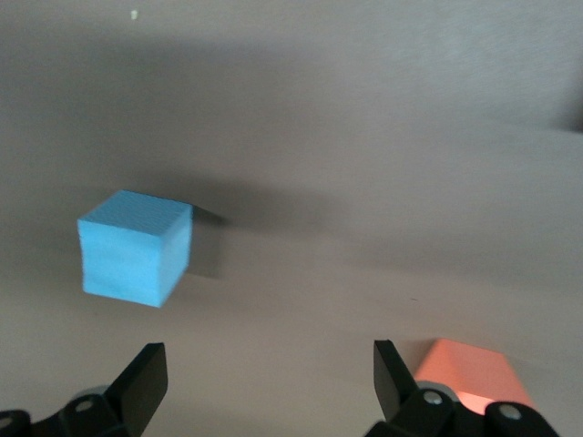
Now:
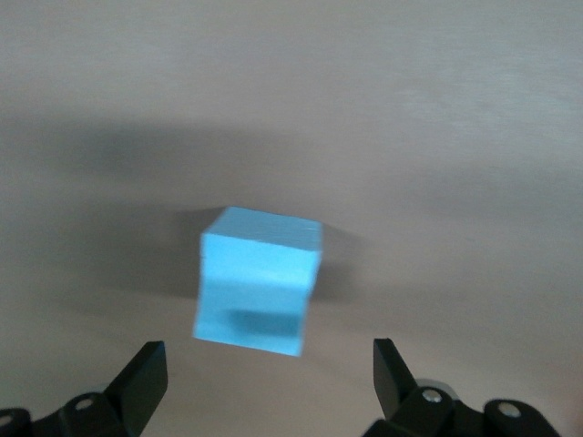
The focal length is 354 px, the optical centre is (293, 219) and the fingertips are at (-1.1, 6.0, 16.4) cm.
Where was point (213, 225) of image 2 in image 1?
[92, 210]
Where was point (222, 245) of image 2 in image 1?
[92, 231]
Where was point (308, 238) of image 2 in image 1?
[166, 222]
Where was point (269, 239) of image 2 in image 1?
[127, 225]
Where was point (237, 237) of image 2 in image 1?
[102, 223]
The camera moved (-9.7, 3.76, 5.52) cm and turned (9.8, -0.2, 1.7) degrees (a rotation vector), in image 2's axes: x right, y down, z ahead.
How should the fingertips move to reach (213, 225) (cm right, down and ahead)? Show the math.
Match in image 1: (92, 210)
Lens distortion: small
Without the rotation = (92, 210) rotated by (-9.8, 0.2, -1.7) degrees = (92, 277)
Parallax in x = 92 - 213 = -121 px
Pixels from centre = 92 - 293 = -201 px
Depth = (focal length × move right - pixels from centre × move ahead) / parallax = (354 × (-9.7) - (-201) × 5.52) / (-121) = (-3433.8 - (-1109.52)) / (-121) = -2324.28 / (-121) = 19.2 cm
Right of the camera = (x - centre x) × depth / focal length = (213 - 293) × 19.2 / 354 = -4.3 cm
Down from the camera = (y - centre y) × depth / focal length = (225 - 219) × 19.2 / 354 = 0.3 cm
From the fingertips = (right, down, depth) - fingertips = (-4.3, 0.3, 19.2) - (-1.1, 6.0, 16.4) = (-3.2, -5.7, 2.8) cm
Between the fingers? no
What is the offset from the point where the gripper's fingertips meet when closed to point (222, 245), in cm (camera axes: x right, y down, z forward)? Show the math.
Match in image 1: (92, 231)
Lens distortion: small
Without the rotation = (92, 231) rotated by (-9.8, 0.2, -1.7) degrees = (91, 299)
Parallax in x = 91 - 222 = -131 px
Pixels from centre = 91 - 293 = -202 px
Depth = (focal length × move right - pixels from centre × move ahead) / parallax = (354 × (-9.7) - (-202) × 5.52) / (-131) = (-3433.8 - (-1115.04)) / (-131) = -2318.76 / (-131) = 17.7 cm
Right of the camera = (x - centre x) × depth / focal length = (222 - 293) × 17.7 / 354 = -3.6 cm
Down from the camera = (y - centre y) × depth / focal length = (245 - 219) × 17.7 / 354 = 1.3 cm
From the fingertips = (right, down, depth) - fingertips = (-3.6, 1.3, 17.7) - (-1.1, 6.0, 16.4) = (-2.5, -4.7, 1.3) cm
Between the fingers? no
